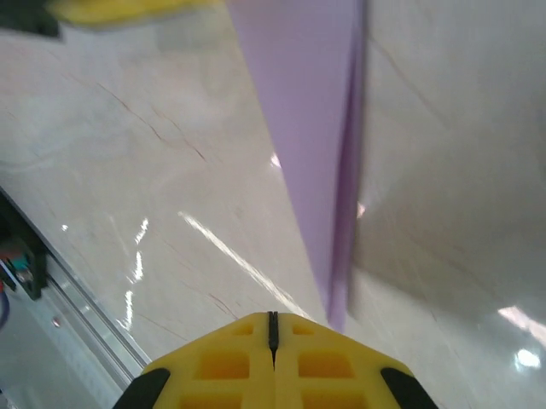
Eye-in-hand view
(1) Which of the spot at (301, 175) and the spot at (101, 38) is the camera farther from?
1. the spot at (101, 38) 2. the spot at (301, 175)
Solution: 1
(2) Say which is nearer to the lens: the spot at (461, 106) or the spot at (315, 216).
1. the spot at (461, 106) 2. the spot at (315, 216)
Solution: 1
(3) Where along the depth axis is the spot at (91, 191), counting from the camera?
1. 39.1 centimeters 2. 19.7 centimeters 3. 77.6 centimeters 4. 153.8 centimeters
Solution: 2
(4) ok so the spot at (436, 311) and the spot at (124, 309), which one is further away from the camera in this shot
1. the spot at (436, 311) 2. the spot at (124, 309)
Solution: 2
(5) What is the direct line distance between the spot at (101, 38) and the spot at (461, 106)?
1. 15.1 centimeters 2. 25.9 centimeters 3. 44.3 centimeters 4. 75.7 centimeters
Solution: 1
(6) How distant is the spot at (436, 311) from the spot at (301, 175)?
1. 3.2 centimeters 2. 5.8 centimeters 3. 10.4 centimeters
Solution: 2
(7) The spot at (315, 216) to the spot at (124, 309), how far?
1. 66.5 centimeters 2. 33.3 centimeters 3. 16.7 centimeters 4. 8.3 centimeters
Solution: 3
